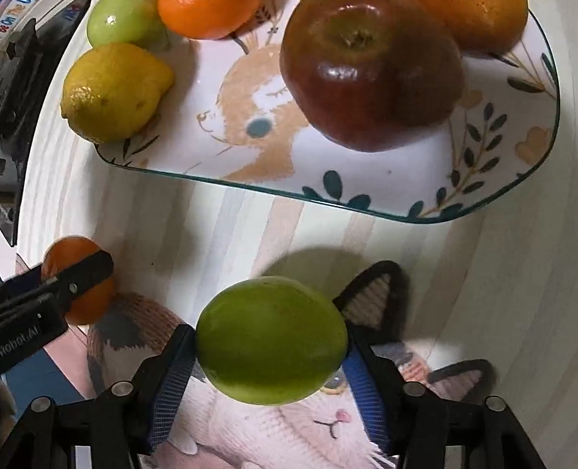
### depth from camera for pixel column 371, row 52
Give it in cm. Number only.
6.7

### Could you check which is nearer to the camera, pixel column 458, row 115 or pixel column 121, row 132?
pixel column 458, row 115

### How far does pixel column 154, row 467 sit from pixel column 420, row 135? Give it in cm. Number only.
30.1

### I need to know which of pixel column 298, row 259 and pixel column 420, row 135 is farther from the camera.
pixel column 298, row 259

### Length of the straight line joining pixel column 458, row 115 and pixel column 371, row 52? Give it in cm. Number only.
6.4

